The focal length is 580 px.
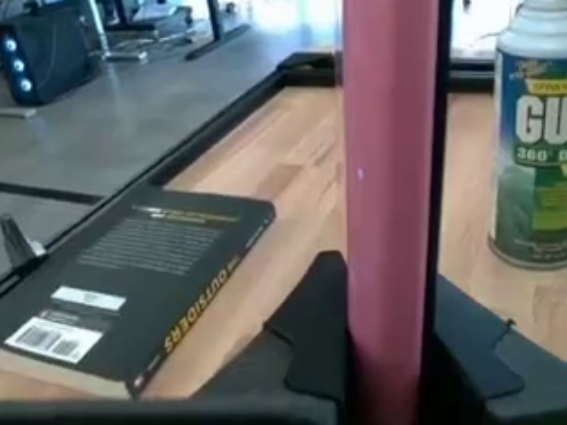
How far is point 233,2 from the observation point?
4.80 meters

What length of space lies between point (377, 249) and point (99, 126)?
3.20m

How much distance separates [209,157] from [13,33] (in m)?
3.24

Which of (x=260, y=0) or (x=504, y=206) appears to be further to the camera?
(x=260, y=0)

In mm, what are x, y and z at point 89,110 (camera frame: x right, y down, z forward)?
(-1092, -578, 3341)

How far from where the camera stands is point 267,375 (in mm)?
64

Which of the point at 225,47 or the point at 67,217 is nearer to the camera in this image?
the point at 67,217

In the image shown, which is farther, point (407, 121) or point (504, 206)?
point (504, 206)

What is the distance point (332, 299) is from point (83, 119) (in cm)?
337.3

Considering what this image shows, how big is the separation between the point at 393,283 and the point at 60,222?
93.04 inches

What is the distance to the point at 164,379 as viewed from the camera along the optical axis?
1.205 feet

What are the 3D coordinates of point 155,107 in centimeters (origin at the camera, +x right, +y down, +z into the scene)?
(-69.8, -58.2, 323.7)

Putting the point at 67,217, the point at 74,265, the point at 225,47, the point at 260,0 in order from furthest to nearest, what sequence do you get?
the point at 260,0
the point at 225,47
the point at 67,217
the point at 74,265

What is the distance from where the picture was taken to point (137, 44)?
13.935 feet

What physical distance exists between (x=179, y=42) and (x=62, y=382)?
13.579ft

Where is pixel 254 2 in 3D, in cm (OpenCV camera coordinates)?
(-24.4, -182.2, 500.5)

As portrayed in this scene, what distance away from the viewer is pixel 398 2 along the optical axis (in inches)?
2.32

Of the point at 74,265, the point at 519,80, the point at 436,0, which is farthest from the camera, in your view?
the point at 74,265

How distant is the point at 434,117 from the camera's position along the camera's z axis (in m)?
0.07

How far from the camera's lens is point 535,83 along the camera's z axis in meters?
0.33

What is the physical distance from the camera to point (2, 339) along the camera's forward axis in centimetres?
40.0

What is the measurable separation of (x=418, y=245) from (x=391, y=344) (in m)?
0.01

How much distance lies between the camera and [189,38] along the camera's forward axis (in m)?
4.25
